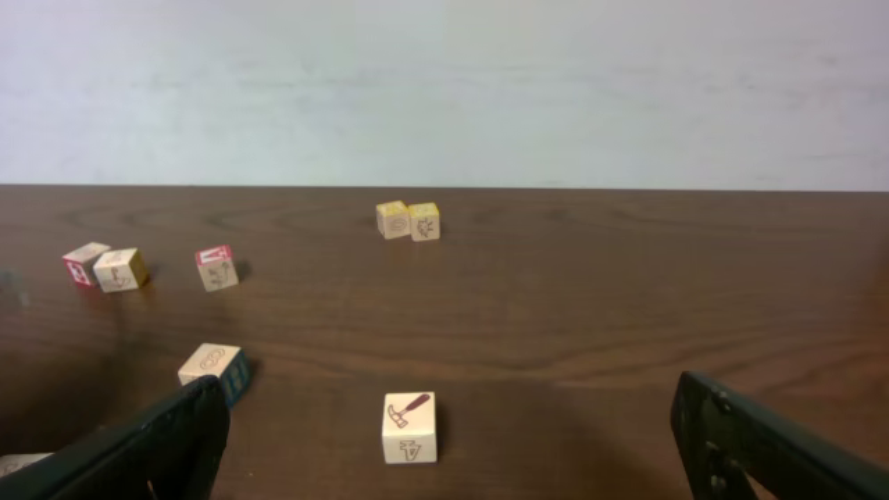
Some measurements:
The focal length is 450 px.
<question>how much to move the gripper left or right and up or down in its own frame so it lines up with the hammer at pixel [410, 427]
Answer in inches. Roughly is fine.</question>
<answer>1 in left, 5 in down</answer>
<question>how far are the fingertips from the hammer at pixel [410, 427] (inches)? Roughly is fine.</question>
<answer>7 in</answer>
